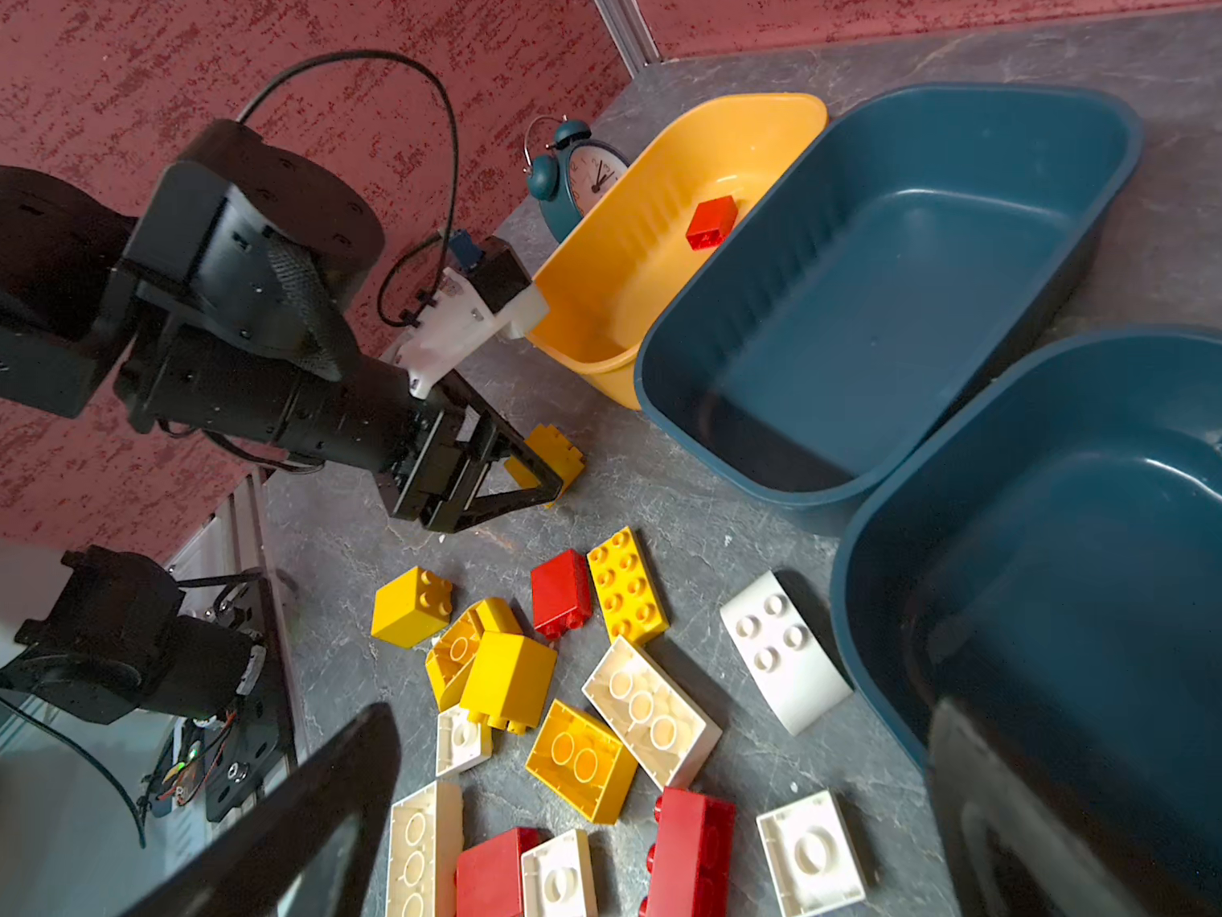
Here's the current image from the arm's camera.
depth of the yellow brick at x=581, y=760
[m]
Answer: ~0.258 m
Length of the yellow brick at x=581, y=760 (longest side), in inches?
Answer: ~2.1 in
